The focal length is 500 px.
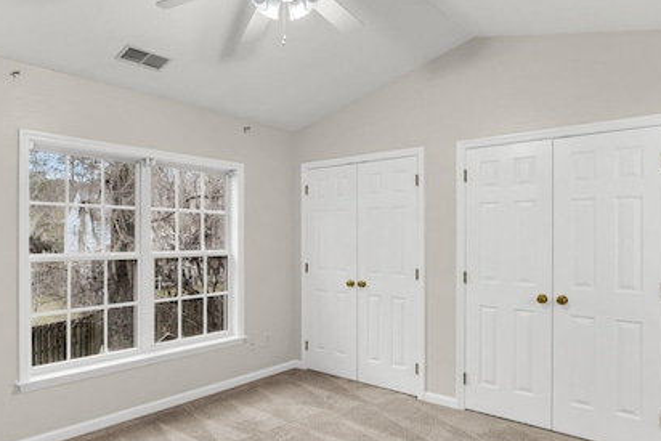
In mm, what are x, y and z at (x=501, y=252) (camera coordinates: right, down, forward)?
(1233, 243, 3771)

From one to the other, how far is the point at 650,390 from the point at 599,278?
2.40 feet

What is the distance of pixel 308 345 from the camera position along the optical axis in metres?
4.88

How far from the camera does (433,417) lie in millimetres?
3705

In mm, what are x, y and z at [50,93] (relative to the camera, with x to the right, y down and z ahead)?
(-1808, -815, 3111)

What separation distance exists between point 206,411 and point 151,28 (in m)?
2.71

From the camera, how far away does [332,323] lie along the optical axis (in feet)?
15.5

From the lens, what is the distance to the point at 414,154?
4.23 meters

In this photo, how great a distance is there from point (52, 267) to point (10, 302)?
40 cm

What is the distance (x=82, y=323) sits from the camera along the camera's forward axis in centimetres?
336

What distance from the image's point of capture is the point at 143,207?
370cm

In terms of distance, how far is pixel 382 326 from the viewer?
4386 millimetres

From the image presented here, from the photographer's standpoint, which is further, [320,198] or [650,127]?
[320,198]

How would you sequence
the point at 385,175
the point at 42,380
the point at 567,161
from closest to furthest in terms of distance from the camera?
the point at 42,380 → the point at 567,161 → the point at 385,175

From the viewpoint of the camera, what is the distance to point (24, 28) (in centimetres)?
272

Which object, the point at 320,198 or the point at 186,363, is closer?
the point at 186,363

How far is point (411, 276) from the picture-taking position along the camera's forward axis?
421cm

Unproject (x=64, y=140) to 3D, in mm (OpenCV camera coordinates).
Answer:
(-1751, -527, 3169)

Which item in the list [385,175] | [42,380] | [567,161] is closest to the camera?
[42,380]

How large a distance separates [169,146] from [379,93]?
187 cm

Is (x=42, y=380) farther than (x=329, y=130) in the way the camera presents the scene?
No

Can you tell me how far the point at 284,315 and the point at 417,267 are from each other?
4.82 feet

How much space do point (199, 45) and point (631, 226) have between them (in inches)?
117
